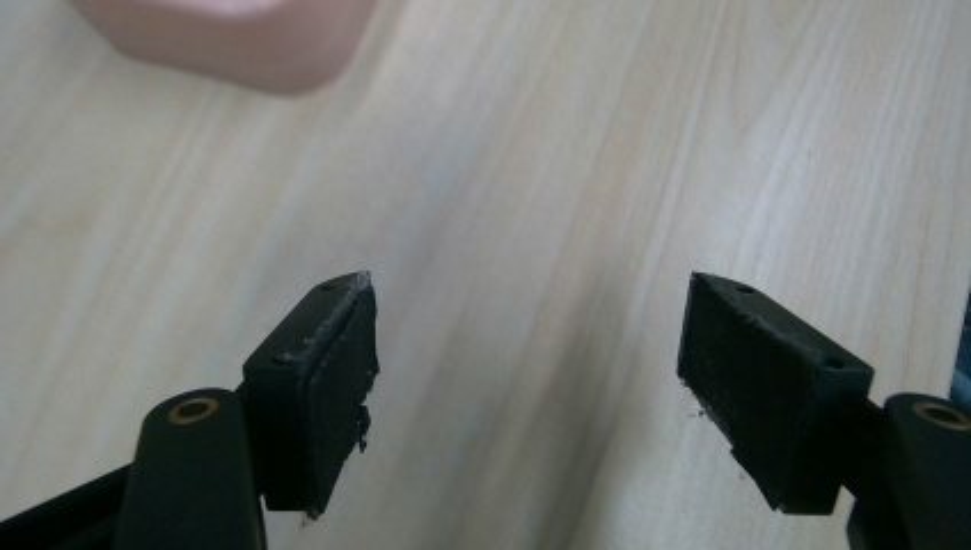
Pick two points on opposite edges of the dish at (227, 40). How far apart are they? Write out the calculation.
Physical size ~ 7.4 cm
Edge pixels: (115, 48), (356, 48)
Size in pixels = 356 - 115 = 241 px
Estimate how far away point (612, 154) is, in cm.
14.6
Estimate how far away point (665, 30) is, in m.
0.15
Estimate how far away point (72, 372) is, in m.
0.14
